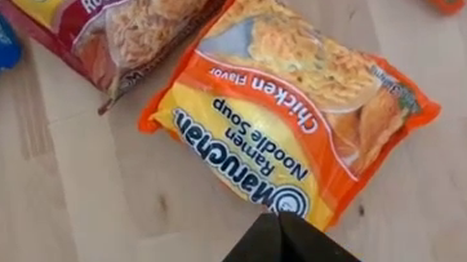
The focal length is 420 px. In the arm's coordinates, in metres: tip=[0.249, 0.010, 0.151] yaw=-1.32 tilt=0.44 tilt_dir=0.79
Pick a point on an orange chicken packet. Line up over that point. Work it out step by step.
Orange chicken packet: pixel (290, 116)
Where the gripper would land: (307, 194)
Gap right in the picture ~ -0.008 m
Gap up in the picture ~ 0.043 m
Picture right, in the arm's axes = (cos(yaw), sin(yaw)) = (cos(-1.32), sin(-1.32)) = (0.248, -0.969)
Picture up, in the arm's axes = (-sin(yaw), cos(yaw)) = (0.969, 0.248)
Move = gap right * picture right + gap up * picture up = -0.008 * (0.248, -0.969) + 0.043 * (0.969, 0.248) = (0.040, 0.018) m
New position = tip + move = (0.249, 0.010) + (0.040, 0.018) = (0.289, 0.028) m
Length of the move = sqrt(0.040**2 + 0.018**2) = 0.044 m
Lined up to begin with (within 0.02 m)? 0.044 >= 0.02, so no
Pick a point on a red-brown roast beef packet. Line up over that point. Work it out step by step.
Red-brown roast beef packet: pixel (123, 12)
Where the gripper would land: (307, 194)
Gap right in the picture ~ -0.107 m
Gap up in the picture ~ 0.106 m
Picture right, in the arm's axes = (cos(yaw), sin(yaw)) = (cos(-1.32), sin(-1.32)) = (0.248, -0.969)
Picture up, in the arm's axes = (-sin(yaw), cos(yaw)) = (0.969, 0.248)
Move = gap right * picture right + gap up * picture up = -0.107 * (0.248, -0.969) + 0.106 * (0.969, 0.248) = (0.076, 0.130) m
New position = tip + move = (0.249, 0.010) + (0.076, 0.130) = (0.325, 0.140) m
Length of the move = sqrt(0.076**2 + 0.130**2) = 0.151 m
Lined up to begin with (within 0.02 m)? 0.151 >= 0.02, so no
